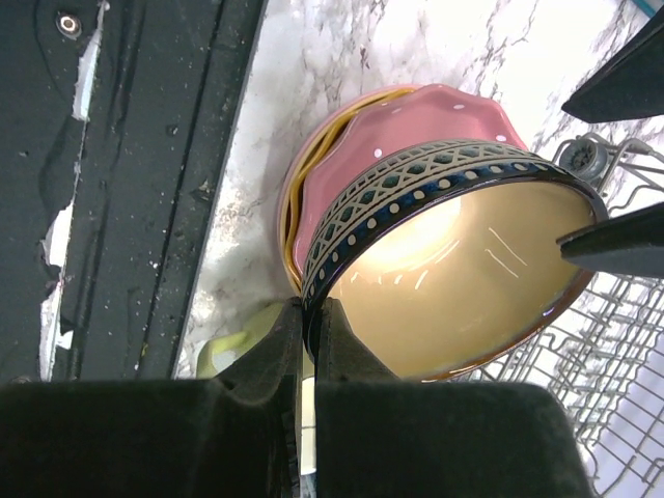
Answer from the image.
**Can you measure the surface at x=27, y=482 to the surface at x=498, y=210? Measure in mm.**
163 mm

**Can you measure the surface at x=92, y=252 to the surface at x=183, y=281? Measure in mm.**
64 mm

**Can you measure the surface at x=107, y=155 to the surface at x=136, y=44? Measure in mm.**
70 mm

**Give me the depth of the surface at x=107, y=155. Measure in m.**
0.258 m

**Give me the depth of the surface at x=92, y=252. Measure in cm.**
27.6 cm

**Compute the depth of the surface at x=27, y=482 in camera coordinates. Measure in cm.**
2.9 cm

